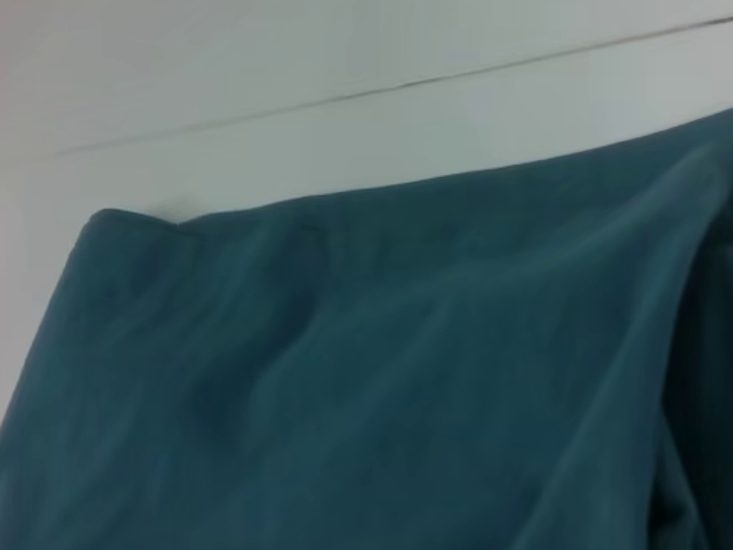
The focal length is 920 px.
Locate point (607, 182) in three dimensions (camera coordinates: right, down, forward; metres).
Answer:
(0.073, -0.028, 0.283)

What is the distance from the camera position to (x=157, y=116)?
0.419 metres

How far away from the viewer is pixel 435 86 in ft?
1.114

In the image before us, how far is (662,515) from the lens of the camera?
0.224 metres

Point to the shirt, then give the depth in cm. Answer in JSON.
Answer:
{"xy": [361, 415], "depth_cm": 28.1}

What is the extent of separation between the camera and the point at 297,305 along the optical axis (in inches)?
12.58

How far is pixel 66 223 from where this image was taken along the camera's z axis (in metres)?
0.413

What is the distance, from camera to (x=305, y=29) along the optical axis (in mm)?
396

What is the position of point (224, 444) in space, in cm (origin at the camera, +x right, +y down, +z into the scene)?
(-4.6, 5.5, 30.3)

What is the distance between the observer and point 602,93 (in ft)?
0.983

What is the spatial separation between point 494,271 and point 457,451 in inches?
2.27

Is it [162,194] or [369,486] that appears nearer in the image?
[369,486]

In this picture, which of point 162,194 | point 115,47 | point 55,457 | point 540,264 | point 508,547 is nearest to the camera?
point 508,547

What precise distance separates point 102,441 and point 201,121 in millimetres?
146

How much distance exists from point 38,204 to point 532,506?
11.32 inches

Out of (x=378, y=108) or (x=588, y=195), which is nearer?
(x=588, y=195)

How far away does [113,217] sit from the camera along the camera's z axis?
380mm

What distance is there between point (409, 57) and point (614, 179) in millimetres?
109
